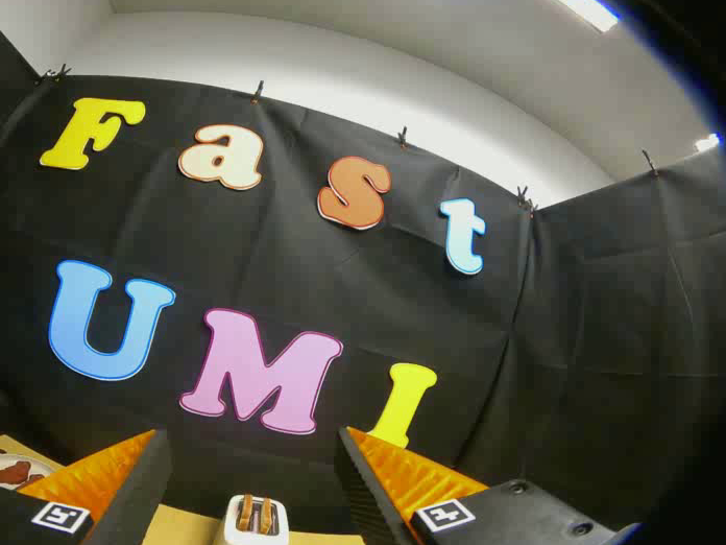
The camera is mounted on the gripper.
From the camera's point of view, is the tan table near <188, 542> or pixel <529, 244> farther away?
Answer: pixel <529, 244>
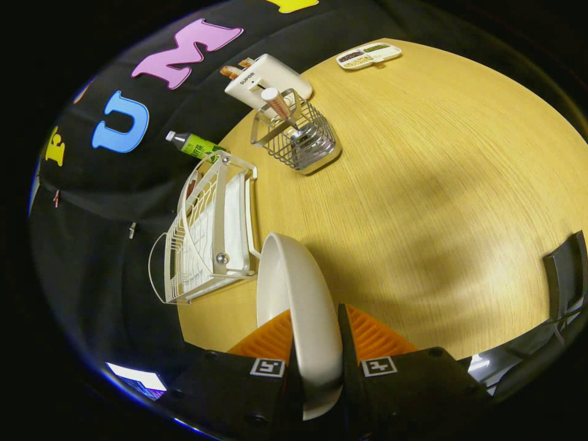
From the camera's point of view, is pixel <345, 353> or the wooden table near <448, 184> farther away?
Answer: the wooden table near <448, 184>
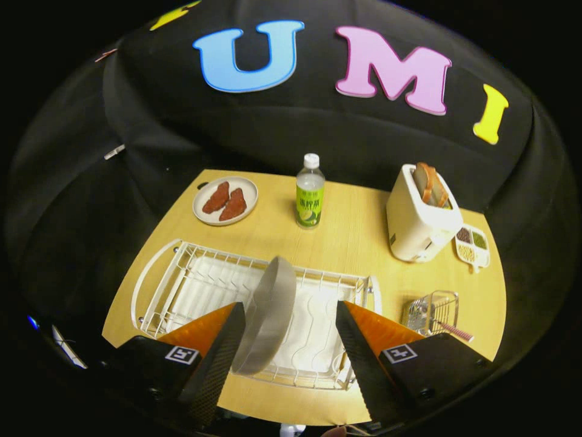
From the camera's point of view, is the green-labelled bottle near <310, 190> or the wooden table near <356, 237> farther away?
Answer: the wooden table
